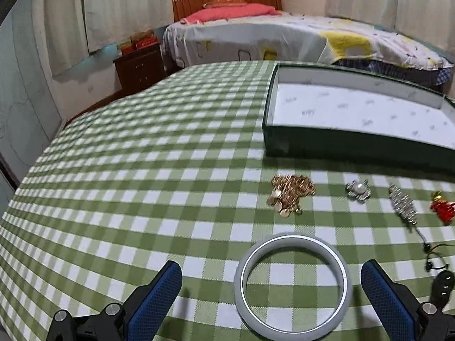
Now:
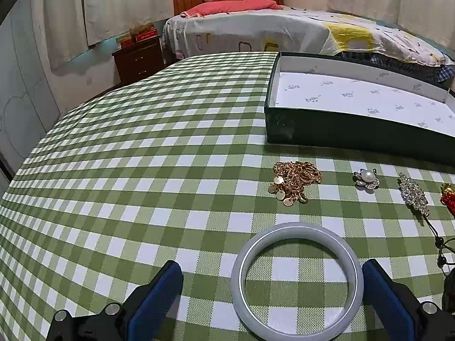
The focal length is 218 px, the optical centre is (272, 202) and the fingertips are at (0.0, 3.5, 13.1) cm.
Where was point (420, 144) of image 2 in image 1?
[412, 155]
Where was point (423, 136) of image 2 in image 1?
[414, 147]
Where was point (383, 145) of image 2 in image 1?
[376, 156]
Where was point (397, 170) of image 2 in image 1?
[388, 180]
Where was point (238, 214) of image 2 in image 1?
[239, 225]
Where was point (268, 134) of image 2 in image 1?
[267, 148]
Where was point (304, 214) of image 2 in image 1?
[299, 224]
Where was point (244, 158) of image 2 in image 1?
[244, 172]
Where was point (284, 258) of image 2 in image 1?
[281, 264]
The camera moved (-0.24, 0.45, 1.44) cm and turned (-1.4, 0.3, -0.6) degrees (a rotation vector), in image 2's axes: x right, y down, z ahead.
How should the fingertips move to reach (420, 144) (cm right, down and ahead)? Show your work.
Same point in image 1: (412, 155)
Lens distortion: too large to triangulate
Depth ≈ 16.1 cm
Right of the camera ≈ 13.6 cm
Down from the camera ≈ -5.3 cm
Offset = (right, down, depth) - fingertips = (13.6, -5.3, 16.1) - (0.0, 3.5, 13.1) = (13.6, -8.8, 3.0) cm
Between the fingers? no
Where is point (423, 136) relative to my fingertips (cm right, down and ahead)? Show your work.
Same point in image 1: (414, 147)
Lens distortion: too large to triangulate
Depth ≈ 15.3 cm
Right of the camera ≈ 13.4 cm
Down from the camera ≈ -5.9 cm
Offset = (right, down, depth) - fingertips = (13.4, -5.9, 15.3) - (0.0, 3.5, 13.1) = (13.4, -9.4, 2.2) cm
Between the fingers? no
